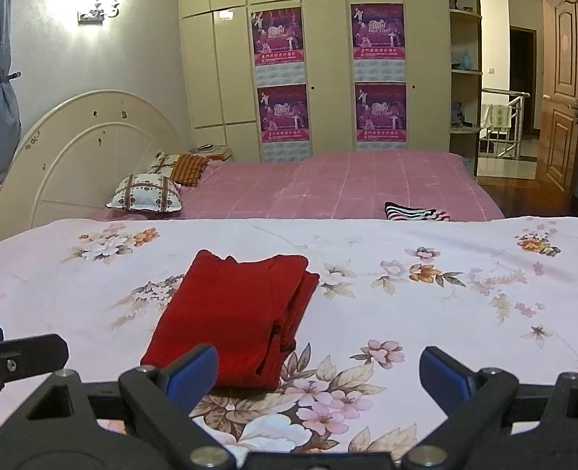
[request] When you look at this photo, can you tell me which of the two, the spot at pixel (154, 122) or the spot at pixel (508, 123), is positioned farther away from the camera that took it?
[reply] The spot at pixel (508, 123)
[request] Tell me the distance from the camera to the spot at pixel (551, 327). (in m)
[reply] 0.40 m
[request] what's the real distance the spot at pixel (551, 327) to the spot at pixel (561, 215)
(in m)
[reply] 2.63 m
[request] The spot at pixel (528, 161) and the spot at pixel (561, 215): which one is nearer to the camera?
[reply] The spot at pixel (561, 215)
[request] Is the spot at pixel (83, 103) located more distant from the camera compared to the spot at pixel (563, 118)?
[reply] No
